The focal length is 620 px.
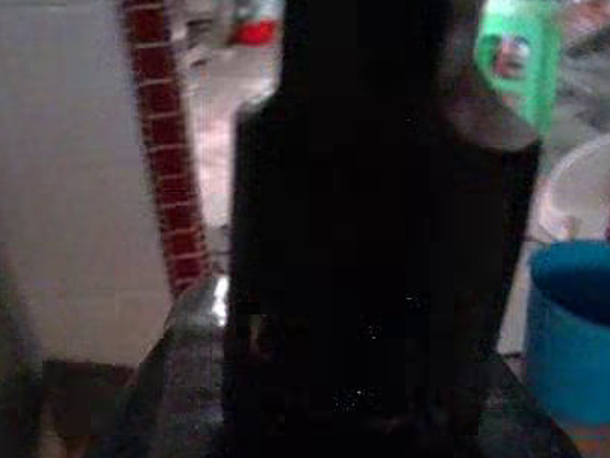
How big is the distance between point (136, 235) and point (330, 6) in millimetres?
969

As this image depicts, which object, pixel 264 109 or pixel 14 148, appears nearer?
pixel 264 109

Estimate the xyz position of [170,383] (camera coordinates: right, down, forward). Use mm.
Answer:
(-14, 17, 65)

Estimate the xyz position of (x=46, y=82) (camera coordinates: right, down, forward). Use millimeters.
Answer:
(-358, -203, 843)

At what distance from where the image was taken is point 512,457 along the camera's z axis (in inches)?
2.44

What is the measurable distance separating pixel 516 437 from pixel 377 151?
0.033 meters

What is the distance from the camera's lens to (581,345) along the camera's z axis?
97.6 cm

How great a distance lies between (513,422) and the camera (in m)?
0.066

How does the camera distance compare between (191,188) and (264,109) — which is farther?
(191,188)

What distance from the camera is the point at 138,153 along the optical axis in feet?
2.993

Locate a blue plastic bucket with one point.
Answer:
[607, 328]

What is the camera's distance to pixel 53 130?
87.9 centimetres

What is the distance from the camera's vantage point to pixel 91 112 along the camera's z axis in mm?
873

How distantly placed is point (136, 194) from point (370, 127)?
0.930 meters

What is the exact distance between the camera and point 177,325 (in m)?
0.072

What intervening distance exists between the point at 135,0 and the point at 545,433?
83.6 centimetres

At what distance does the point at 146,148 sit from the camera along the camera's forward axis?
904 mm
